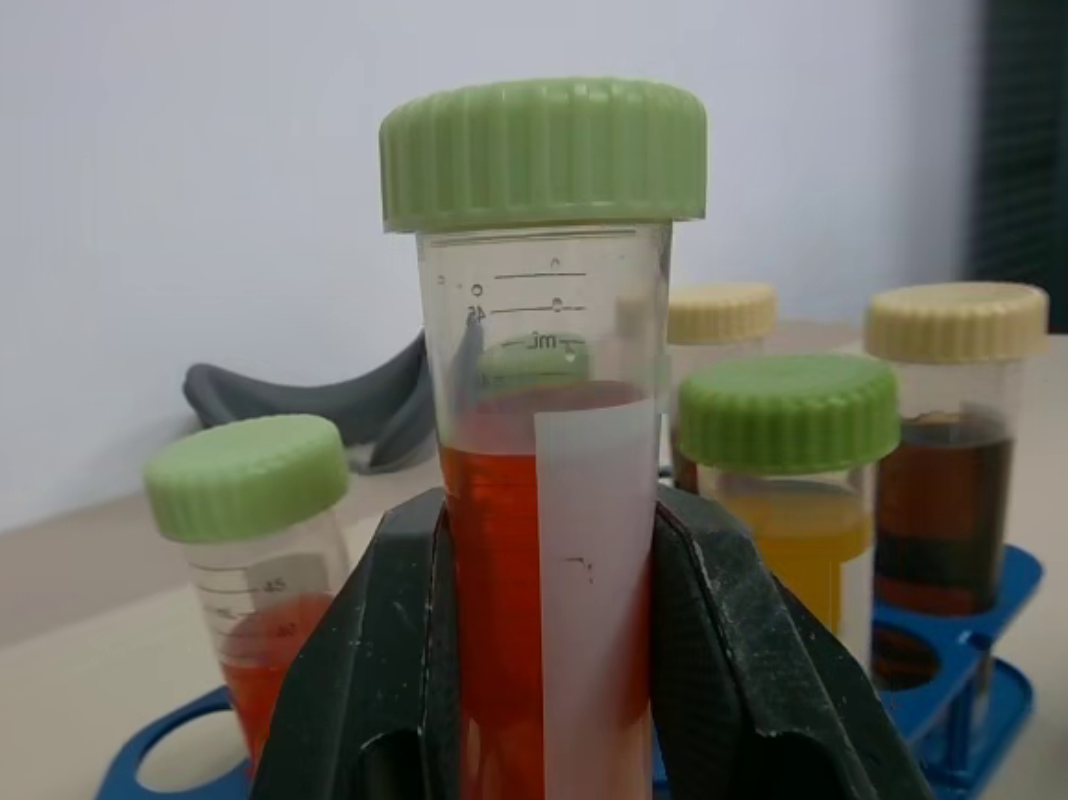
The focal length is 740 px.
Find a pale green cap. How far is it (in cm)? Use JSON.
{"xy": [237, 481], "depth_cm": 12.6}
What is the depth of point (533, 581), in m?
0.08
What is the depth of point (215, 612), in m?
0.14
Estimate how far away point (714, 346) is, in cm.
20.7
